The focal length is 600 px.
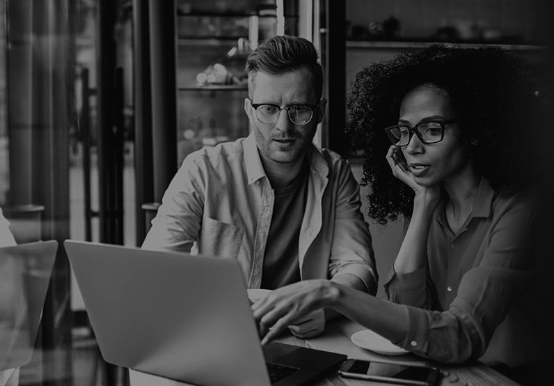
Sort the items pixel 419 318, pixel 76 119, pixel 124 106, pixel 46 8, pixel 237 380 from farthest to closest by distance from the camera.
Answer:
pixel 124 106 > pixel 76 119 > pixel 46 8 > pixel 419 318 > pixel 237 380

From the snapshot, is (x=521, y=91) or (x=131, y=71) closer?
(x=521, y=91)

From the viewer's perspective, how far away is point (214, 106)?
370 centimetres

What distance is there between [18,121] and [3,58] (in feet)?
0.68

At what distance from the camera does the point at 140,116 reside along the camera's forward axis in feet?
10.8

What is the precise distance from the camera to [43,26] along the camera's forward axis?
211 centimetres

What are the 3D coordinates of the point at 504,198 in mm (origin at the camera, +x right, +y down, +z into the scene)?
(586, 15, 1537)

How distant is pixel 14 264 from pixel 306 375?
0.85m

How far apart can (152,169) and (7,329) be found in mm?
1742

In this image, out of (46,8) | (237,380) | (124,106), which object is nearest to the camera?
(237,380)

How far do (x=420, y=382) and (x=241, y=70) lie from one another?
2854mm

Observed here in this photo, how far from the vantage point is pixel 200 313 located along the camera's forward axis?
0.94m

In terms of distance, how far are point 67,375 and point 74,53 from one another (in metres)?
1.47

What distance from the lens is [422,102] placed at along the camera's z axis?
5.78 feet

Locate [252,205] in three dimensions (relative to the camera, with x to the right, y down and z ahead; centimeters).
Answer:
(-8, 4, 196)

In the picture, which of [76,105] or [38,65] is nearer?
[38,65]

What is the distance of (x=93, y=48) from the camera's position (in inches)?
135

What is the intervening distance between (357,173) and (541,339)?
2.46m

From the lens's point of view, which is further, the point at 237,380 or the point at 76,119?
the point at 76,119

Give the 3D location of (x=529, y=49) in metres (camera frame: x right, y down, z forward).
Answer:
(0.11, -0.07, 0.27)

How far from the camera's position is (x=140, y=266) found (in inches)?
37.2

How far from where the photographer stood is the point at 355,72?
8.28 feet

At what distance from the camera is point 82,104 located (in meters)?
3.33
